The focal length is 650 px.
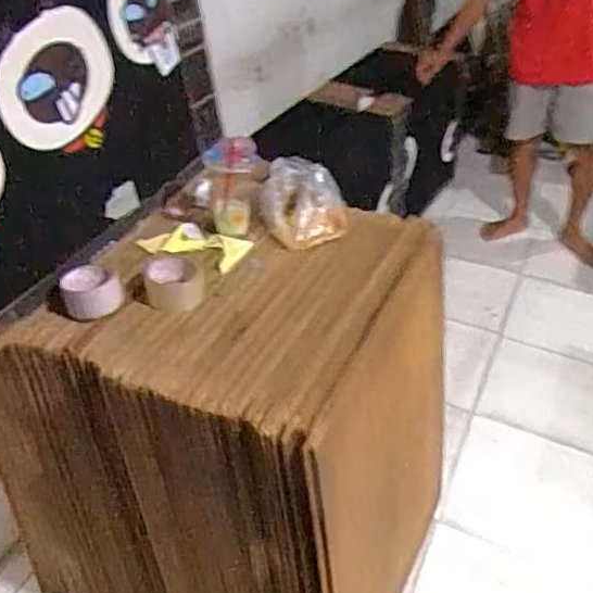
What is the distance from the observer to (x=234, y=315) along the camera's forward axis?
1019 millimetres

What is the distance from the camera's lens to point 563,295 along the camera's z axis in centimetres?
249.1

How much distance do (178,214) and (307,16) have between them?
1.24 metres

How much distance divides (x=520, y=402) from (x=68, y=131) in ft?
5.13

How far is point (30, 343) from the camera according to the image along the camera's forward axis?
0.95 m

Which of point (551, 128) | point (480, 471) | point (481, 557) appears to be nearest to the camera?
point (481, 557)

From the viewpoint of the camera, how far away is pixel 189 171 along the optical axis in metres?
1.29

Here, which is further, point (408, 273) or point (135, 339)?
point (408, 273)

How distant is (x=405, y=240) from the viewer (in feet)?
3.90

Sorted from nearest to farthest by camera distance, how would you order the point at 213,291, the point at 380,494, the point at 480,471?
the point at 213,291
the point at 380,494
the point at 480,471

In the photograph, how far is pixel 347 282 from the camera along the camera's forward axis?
109.8cm

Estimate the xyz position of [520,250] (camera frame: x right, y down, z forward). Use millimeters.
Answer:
(971, -200, 2766)

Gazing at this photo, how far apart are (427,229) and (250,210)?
348 millimetres

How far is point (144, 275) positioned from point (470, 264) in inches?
74.12

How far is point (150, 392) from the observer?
35.77 inches

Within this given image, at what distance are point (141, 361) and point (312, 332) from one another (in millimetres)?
252

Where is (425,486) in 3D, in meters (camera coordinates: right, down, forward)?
(0.306, 0.449, 1.540)

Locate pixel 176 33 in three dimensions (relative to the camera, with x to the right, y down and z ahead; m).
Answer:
(-0.230, -0.506, 1.240)

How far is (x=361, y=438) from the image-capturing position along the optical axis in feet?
3.44

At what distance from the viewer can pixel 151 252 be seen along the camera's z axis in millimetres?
1165

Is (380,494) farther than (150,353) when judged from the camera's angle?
Yes

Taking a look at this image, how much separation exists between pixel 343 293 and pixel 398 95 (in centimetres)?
156.2

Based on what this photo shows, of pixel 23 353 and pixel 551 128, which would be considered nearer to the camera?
pixel 23 353
